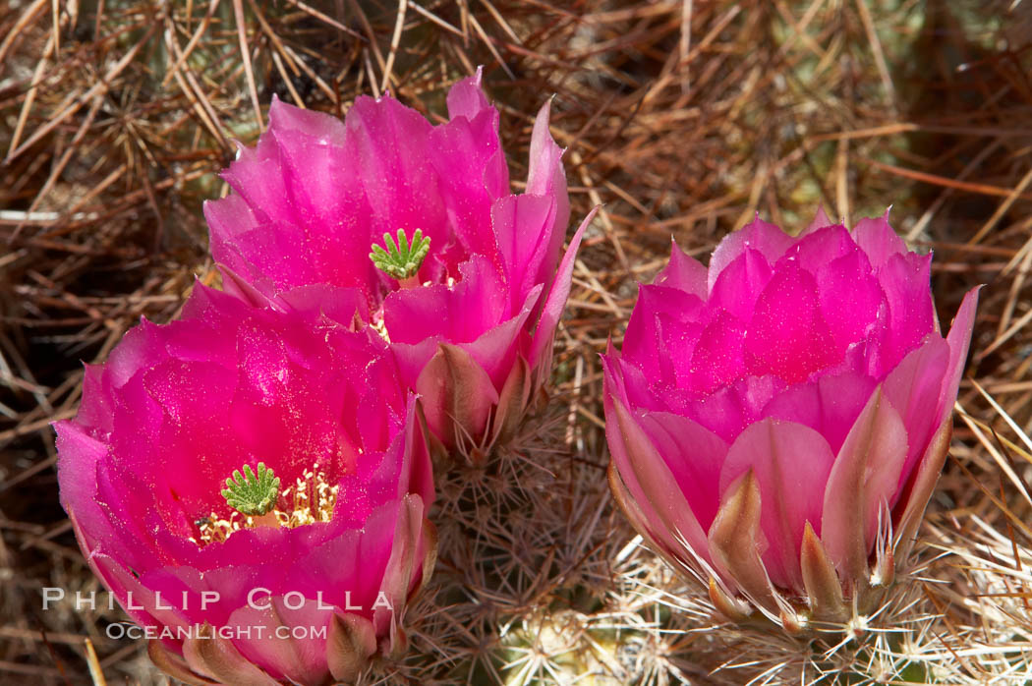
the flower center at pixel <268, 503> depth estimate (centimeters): 24.4
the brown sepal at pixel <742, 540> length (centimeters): 1.7
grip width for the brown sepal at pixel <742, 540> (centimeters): 0.7
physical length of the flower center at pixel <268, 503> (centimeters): 2.4
